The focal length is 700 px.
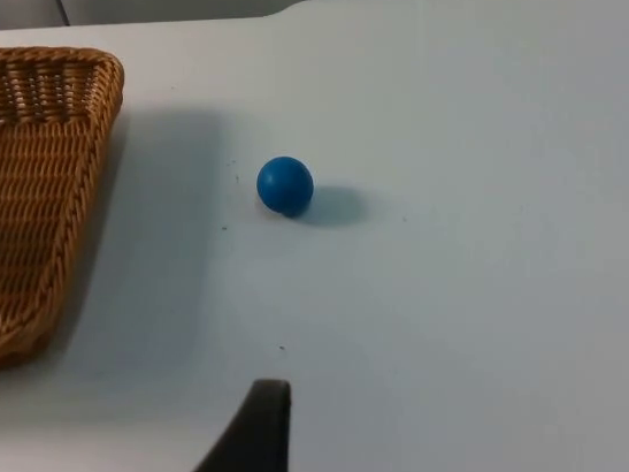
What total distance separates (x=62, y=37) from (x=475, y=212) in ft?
1.521

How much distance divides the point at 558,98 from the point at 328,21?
0.243 m

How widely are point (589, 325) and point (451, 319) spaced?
8.7cm

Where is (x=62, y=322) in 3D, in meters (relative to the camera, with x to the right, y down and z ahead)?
(-0.171, 0.059, 0.479)

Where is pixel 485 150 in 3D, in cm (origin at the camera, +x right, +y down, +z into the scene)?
(13.9, -7.0, 57.0)

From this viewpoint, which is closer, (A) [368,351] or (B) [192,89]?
(A) [368,351]

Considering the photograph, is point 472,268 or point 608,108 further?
point 608,108

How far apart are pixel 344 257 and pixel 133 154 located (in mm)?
212

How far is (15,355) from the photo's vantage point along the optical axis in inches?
18.19

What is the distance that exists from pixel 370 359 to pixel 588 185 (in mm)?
227

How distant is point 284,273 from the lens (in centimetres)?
49.6

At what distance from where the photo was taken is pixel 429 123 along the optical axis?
1.957 feet

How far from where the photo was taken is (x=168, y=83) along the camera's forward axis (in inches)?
25.93

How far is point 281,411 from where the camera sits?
0.338 feet

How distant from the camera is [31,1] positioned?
78.9 centimetres

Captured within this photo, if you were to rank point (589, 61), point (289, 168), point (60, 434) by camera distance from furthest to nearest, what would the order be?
point (589, 61) → point (289, 168) → point (60, 434)

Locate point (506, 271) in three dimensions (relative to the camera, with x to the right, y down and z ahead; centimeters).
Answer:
(13.3, 2.4, 48.5)

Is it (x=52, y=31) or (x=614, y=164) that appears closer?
(x=614, y=164)

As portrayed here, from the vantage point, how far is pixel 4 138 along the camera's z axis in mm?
600

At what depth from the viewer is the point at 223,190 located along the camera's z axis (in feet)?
1.827

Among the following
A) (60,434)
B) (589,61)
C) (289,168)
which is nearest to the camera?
(60,434)

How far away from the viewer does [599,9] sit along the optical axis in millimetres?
697

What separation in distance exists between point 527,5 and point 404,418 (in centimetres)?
47.9
